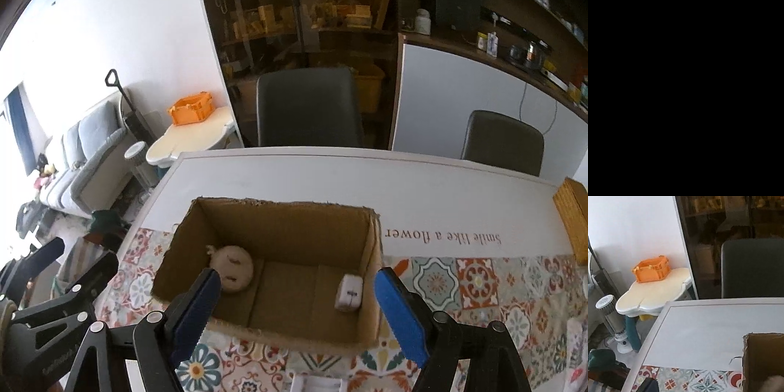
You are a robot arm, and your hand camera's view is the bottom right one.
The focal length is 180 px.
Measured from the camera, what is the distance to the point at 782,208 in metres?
0.882

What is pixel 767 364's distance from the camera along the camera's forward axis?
276mm

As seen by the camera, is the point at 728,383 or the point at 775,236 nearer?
the point at 728,383

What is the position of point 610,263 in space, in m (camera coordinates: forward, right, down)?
(1.863, -0.840, -0.368)

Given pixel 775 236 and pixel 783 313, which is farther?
pixel 775 236

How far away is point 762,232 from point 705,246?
385 mm

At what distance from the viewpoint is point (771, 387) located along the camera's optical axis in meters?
0.252

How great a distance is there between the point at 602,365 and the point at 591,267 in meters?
1.612

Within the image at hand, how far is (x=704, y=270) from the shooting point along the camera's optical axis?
1.289 meters

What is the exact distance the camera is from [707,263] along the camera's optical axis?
49.70 inches

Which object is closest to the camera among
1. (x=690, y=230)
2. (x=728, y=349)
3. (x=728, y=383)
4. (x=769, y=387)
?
(x=769, y=387)

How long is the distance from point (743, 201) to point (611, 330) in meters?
1.474

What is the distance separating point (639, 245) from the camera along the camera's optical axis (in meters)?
1.656

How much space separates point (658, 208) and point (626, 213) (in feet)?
1.093

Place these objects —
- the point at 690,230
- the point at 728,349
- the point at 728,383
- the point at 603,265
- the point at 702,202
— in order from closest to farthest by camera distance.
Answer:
the point at 728,383 → the point at 728,349 → the point at 702,202 → the point at 690,230 → the point at 603,265

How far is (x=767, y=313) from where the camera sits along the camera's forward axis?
51.1cm

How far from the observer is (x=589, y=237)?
1.758m

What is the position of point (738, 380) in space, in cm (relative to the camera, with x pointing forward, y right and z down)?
(35.1, 11.3, 19.0)

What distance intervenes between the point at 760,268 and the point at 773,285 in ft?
0.349

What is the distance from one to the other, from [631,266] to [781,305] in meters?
1.590

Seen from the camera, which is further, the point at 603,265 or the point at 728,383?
the point at 603,265

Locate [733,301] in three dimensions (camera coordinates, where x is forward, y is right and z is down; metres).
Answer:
(0.601, 0.162, 0.026)

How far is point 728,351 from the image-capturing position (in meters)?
0.429
